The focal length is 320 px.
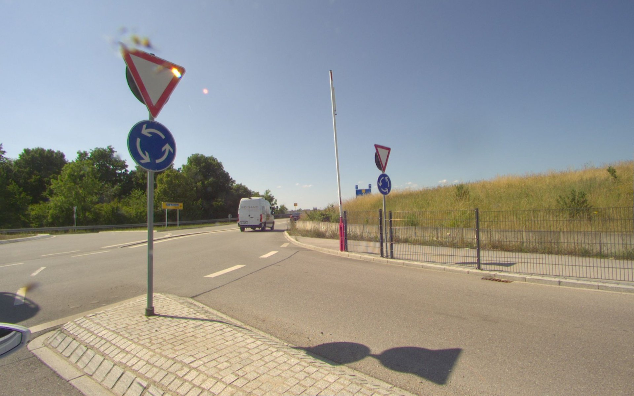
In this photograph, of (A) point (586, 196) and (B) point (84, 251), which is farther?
(A) point (586, 196)

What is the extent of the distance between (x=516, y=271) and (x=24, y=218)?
51.4m

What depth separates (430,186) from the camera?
27.6m

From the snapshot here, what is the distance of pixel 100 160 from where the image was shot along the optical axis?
57869 mm

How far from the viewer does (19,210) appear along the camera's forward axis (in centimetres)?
4123

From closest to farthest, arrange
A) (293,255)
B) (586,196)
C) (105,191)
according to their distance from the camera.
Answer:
(293,255), (586,196), (105,191)

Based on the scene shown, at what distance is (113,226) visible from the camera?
128 ft

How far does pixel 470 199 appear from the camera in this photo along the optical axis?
18278 millimetres

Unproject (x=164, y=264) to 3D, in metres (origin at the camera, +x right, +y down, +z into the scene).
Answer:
(-4.14, 1.58, 8.77)

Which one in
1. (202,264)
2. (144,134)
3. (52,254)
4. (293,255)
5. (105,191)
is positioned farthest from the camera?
(105,191)

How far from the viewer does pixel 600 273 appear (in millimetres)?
7053

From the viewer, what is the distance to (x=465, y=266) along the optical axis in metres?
8.02

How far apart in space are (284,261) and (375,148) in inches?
155

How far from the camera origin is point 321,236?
17.3 m

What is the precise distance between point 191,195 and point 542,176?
46038 mm

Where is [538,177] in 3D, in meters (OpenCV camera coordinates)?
(13.96, -1.61, 20.46)

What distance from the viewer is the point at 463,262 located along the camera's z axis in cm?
868

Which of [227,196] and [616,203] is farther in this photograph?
[227,196]

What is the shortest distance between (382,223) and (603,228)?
30.1 ft

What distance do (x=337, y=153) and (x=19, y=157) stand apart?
66.8 m

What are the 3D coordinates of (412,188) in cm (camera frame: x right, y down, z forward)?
(740, -112, 2523)

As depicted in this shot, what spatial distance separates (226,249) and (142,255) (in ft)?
9.03
